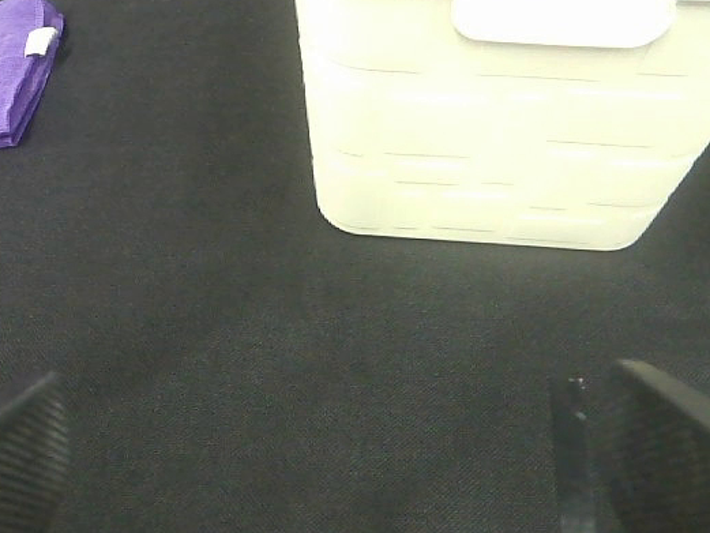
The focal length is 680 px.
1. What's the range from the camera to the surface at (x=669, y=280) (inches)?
17.7 inches
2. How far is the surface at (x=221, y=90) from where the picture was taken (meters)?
0.536 meters
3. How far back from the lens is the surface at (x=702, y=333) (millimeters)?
428 millimeters
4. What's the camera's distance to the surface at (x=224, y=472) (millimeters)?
360 millimeters
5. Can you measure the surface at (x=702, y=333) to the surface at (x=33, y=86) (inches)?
19.7 inches
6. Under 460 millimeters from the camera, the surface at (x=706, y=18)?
yes
